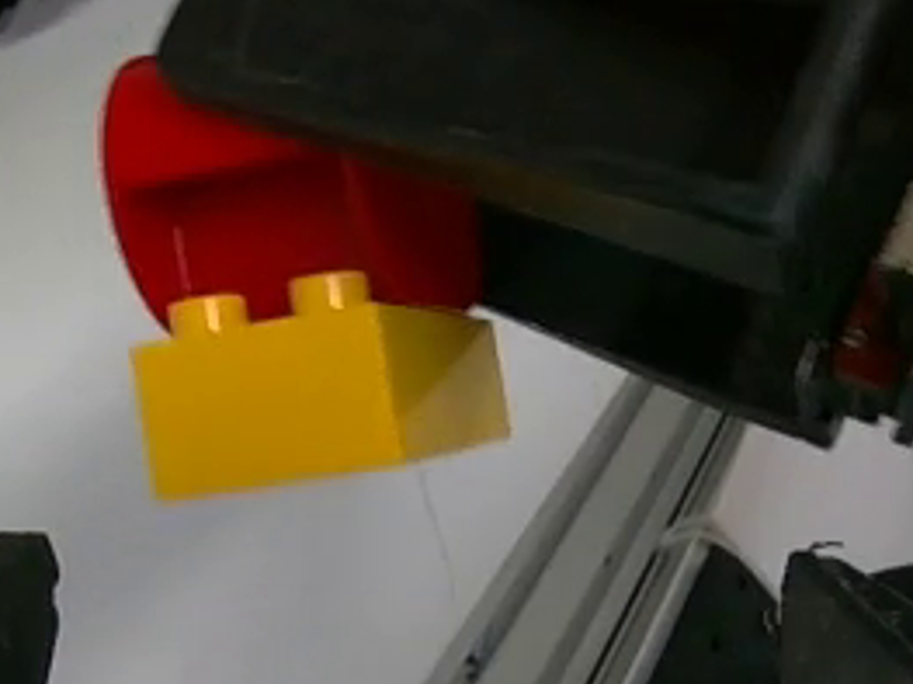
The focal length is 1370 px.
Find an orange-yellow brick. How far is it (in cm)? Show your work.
Location: (348, 383)
Opposite edges: (301, 278), (333, 474)
Span in pixels = √((333 - 301)² + (474 - 278)²) = 199 px
Real span ≈ 2.3 cm
Depth = focal length × real span / span in pixels = 1370 × 2.3 / 199 = 15.8 cm
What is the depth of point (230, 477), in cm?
15.5
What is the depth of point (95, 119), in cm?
46.2
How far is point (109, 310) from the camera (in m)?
0.434
